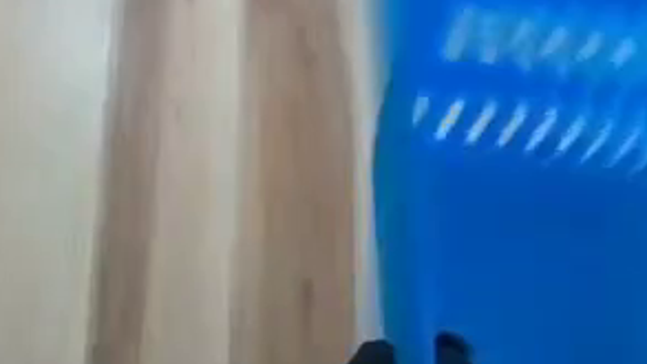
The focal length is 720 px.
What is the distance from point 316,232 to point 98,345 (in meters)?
0.080

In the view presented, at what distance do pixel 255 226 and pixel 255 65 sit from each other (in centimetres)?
6.0

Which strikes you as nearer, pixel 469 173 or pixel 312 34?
pixel 469 173

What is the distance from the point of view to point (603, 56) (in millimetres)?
172

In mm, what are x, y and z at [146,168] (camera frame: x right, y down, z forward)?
(-58, -4, 236)

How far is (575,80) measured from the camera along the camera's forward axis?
0.578 ft

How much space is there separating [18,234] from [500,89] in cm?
14.7

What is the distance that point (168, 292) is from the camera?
22.5 cm

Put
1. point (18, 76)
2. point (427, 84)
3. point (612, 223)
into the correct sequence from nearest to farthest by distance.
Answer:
point (427, 84), point (612, 223), point (18, 76)

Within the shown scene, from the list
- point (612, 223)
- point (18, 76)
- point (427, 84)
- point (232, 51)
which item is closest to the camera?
point (427, 84)

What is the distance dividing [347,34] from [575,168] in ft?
0.379

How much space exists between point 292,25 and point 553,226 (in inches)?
5.14

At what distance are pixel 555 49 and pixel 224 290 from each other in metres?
0.124

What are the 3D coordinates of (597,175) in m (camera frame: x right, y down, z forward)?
(0.075, -0.002, 0.195)

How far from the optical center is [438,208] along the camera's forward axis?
0.181 metres

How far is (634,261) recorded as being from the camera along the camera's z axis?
19.2cm

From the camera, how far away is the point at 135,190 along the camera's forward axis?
0.233m

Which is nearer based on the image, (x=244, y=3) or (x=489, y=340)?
(x=489, y=340)

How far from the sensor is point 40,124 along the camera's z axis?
23.1 cm

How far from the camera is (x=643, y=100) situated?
182 mm

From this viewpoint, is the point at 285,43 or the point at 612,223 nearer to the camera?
the point at 612,223

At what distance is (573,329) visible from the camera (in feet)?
0.593

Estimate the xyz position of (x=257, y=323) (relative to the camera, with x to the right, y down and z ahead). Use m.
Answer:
(-0.021, 0.046, 0.230)
